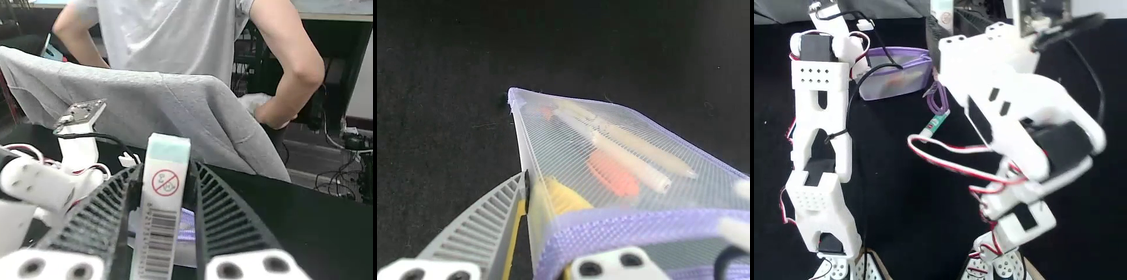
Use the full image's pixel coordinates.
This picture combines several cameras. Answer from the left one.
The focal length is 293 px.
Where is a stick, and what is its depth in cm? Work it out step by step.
Location: (160, 217)
Edge pixels: (140, 205), (180, 212)
Size in the image = sqrt((180 - 140)**2 + (212 - 205)**2) = 41 px
Actual size ~ 1.8 cm
Distance = focal length * actual size / size in the image = 293 * 1.8 / 41 = 12.9 cm
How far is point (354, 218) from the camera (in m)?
0.459
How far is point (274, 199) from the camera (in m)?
0.503
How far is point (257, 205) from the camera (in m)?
0.495
